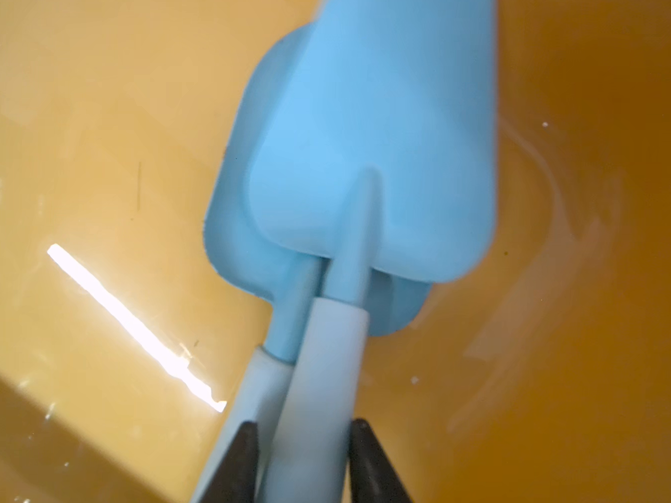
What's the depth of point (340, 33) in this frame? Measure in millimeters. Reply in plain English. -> From the lens, point (340, 33) is about 93 millimeters away.
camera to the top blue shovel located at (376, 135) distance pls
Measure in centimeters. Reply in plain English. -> The top blue shovel located at (376, 135) appears at a camera distance of 9.6 centimeters.
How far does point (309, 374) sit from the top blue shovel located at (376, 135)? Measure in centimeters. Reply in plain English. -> The segment joining the top blue shovel located at (376, 135) and point (309, 374) has a length of 6.3 centimeters.
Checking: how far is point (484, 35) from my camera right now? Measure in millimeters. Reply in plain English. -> Point (484, 35) is at a depth of 103 millimeters.
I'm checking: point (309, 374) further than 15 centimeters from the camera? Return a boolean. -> False
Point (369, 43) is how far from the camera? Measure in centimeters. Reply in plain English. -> Relative to the camera, point (369, 43) sits at a depth of 9.4 centimeters.
